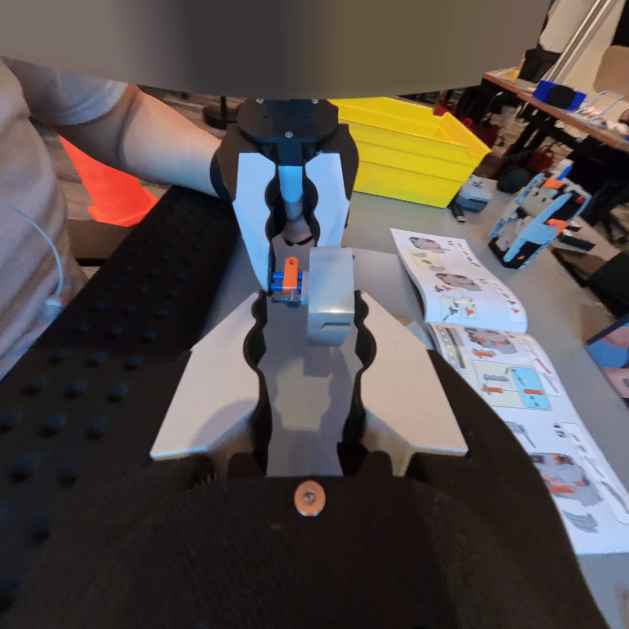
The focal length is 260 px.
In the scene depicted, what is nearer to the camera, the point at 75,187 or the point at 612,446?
the point at 612,446

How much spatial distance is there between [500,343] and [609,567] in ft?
0.557

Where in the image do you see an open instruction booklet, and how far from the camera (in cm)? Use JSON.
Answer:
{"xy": [476, 296], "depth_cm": 30.6}

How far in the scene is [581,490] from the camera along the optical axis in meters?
0.200

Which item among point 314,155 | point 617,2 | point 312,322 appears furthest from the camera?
point 617,2

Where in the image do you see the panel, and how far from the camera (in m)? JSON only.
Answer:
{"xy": [330, 296], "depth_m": 0.136}

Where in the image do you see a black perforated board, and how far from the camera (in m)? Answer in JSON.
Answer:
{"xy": [136, 306], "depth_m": 0.209}

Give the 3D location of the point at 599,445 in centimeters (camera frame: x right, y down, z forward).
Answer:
(24.7, 11.4, 22.9)

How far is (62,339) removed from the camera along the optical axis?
18.1cm

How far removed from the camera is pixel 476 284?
0.324m

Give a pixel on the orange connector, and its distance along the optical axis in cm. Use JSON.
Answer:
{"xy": [290, 276], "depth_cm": 14.8}

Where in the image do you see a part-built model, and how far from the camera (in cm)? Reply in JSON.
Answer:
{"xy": [534, 218], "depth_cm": 34.0}

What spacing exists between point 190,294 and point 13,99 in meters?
0.167

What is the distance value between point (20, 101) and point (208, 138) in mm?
155

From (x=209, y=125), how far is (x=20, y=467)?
2.954 meters

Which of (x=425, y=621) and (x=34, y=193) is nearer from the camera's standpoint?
(x=425, y=621)

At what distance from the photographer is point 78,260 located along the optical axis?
37.3cm

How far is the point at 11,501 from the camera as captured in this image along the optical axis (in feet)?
0.416

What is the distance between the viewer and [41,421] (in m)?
0.149

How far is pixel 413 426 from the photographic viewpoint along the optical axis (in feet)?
0.220

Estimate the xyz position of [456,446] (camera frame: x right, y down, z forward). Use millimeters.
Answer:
(34, 31, 63)

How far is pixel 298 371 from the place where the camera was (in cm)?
22.3

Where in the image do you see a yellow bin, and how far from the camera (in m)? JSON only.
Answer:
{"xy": [408, 153], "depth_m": 0.404}
